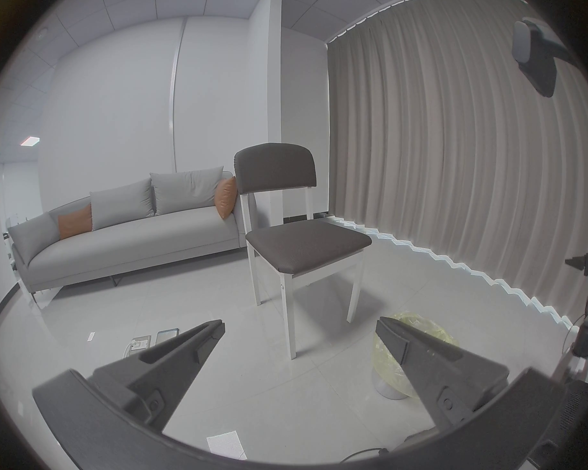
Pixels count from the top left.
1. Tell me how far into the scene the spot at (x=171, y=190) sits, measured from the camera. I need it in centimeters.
Approx. 128.7 cm
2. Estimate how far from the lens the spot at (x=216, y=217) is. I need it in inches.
Approx. 44.8 in
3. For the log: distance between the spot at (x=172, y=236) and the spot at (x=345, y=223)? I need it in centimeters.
Approx. 200.1 cm
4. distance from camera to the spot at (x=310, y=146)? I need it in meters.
Approx. 2.144 m
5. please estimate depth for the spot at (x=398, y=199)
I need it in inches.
Approx. 62.3 in
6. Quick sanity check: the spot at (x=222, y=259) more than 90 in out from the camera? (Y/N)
N
